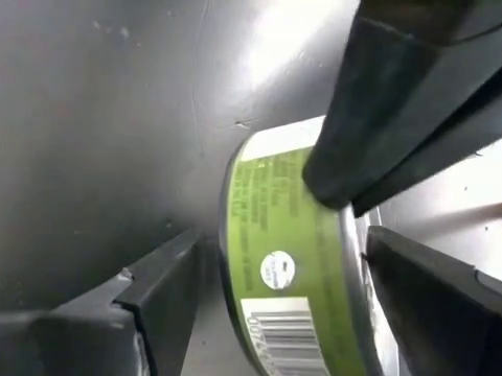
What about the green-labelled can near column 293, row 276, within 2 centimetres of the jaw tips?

no

